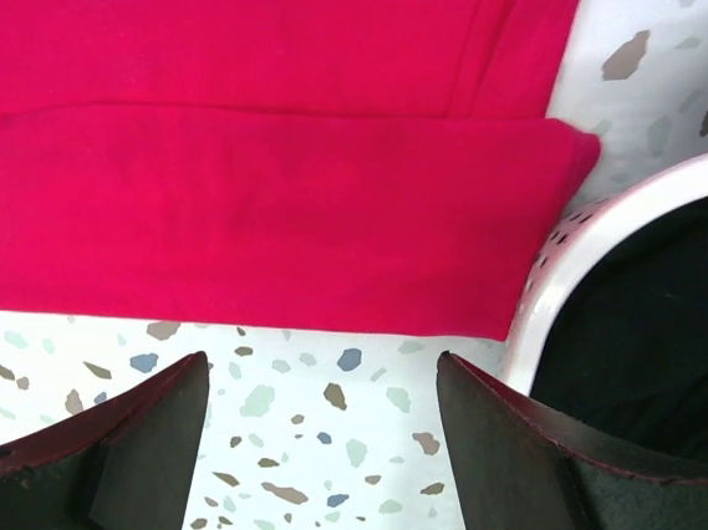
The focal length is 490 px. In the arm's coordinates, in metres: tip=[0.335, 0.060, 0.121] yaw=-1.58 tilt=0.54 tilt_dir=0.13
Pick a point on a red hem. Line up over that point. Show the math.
Red hem: pixel (253, 286)
Where the gripper would land: (342, 270)
Error right in the image ≈ -0.047 m
Error up in the image ≈ -0.010 m
Image right, in the arm's axes = (cos(yaw), sin(yaw)) = (cos(-1.58), sin(-1.58)) = (-0.009, -1.000)
Image up, in the arm's axes = (-sin(yaw), cos(yaw)) = (1.000, -0.009)
Move = error right * image right + error up * image up = -0.047 * (-0.009, -1.000) + (-0.010) * (1.000, -0.009) = (-0.010, 0.047) m
Goal = tip + move = (0.335, 0.060) + (-0.010, 0.047) = (0.325, 0.107) m
Distance to move = sqrt((-0.010)^2 + 0.047^2) = 0.048 m
Lined up to begin with (within 0.02 m)? 0.048 >= 0.02, so no
